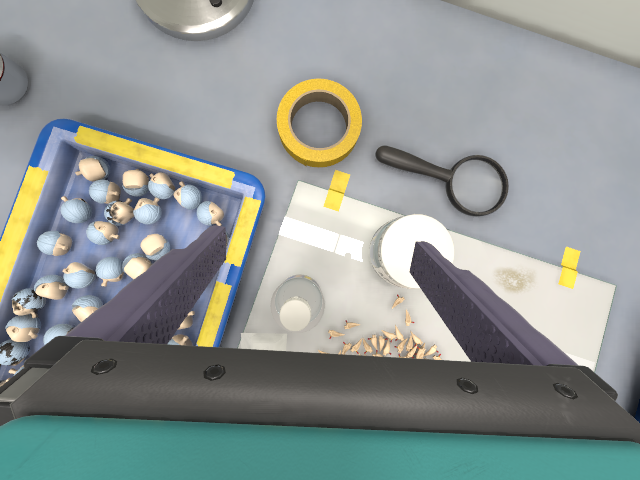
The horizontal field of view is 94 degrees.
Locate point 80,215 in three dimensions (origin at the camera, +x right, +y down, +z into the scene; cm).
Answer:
(-30.0, -3.1, 37.6)

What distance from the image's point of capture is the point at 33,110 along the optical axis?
0.407 m

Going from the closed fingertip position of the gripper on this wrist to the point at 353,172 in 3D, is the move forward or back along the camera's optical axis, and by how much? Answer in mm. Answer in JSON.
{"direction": "forward", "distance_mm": 209}

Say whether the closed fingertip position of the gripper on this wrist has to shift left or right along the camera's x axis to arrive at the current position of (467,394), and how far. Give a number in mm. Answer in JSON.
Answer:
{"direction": "right", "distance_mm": 33}

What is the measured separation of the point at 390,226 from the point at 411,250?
3.6 cm

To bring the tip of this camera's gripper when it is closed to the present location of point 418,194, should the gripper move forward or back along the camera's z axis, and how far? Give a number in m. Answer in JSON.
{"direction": "forward", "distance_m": 0.210}

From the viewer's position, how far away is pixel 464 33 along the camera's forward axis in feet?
1.429

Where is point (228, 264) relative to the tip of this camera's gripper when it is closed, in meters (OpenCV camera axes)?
(-0.113, 0.023, 0.160)

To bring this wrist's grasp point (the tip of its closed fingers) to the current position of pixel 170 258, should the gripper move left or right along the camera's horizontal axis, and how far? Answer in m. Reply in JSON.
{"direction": "left", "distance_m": 0.073}

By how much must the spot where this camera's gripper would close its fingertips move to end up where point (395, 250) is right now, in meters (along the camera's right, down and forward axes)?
(0.086, 0.005, 0.136)

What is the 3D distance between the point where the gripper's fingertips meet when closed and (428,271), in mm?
71

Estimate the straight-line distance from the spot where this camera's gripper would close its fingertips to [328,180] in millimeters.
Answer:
225

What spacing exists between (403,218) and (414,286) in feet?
0.258

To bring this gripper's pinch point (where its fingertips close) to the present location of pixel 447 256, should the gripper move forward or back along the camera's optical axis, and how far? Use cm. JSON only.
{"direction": "forward", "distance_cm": 13.7}

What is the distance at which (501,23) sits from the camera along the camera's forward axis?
0.438 metres

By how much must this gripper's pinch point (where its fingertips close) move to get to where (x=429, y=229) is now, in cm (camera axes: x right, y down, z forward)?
(12.6, -1.9, 13.9)

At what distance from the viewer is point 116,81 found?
1.356 feet

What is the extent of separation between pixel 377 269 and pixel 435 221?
8.9 centimetres

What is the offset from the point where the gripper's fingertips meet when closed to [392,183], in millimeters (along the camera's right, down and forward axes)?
(100, -85, 210)

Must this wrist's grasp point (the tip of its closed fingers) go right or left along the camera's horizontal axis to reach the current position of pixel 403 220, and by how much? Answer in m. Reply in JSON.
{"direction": "right", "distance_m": 0.096}
